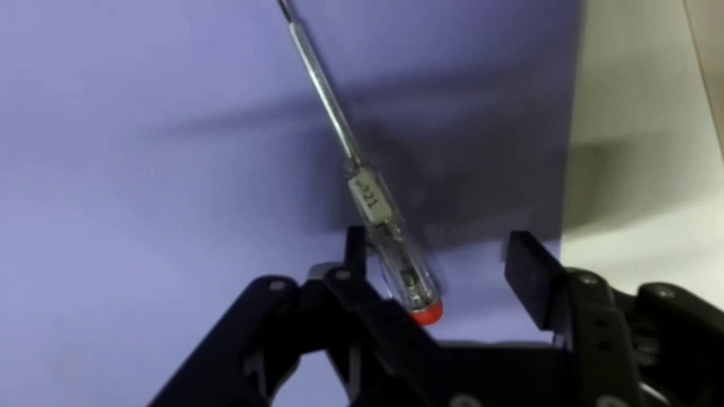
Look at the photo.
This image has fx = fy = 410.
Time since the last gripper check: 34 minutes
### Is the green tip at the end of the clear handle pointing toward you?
The tip is red-orange, not green.

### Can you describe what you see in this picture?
A slim screwdriver with a clear handle and a red-orange end lies on a lavender surface beside a cream-coloured area, with the black fingers of a gripper spread apart in the foreground.

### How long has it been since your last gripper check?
It has been 34 minutes since my last gripper check.

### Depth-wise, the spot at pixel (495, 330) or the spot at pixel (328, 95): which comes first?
The nearer one is the spot at pixel (328, 95).

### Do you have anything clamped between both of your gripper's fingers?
No, nothing is clamped.

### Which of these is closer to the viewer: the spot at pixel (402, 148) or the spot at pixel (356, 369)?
The spot at pixel (356, 369) sits closer.

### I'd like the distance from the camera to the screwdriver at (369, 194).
160mm or so.

